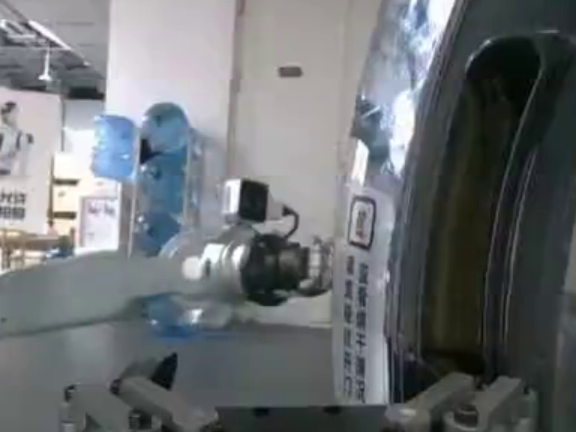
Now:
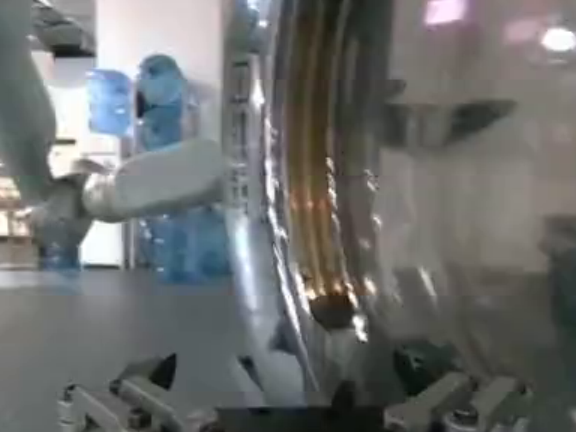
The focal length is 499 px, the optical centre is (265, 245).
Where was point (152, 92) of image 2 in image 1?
[157, 139]
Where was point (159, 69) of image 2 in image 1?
[166, 118]
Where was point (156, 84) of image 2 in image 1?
[162, 132]
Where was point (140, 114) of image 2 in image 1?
[143, 160]
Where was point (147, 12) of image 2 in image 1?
[158, 63]
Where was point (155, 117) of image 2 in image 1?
[157, 164]
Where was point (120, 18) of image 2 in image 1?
[131, 67]
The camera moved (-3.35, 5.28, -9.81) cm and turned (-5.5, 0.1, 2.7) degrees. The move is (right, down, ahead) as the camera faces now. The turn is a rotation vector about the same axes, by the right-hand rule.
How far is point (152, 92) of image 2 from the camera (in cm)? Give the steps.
In image 1: (157, 139)
Lens distortion: small
Corrected for the turn = (157, 139) rotated by (5.5, -0.1, -2.7) degrees = (147, 93)
Parallax in x = 147 - 152 = -5 px, too small to triangulate
Depth ≈ 613.0 cm
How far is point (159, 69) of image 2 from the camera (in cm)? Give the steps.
In image 1: (166, 118)
Lens distortion: small
Corrected for the turn = (166, 118) rotated by (5.5, -0.1, -2.7) degrees = (155, 71)
Parallax in x = 155 - 159 = -4 px, too small to triangulate
Depth ≈ 619.3 cm
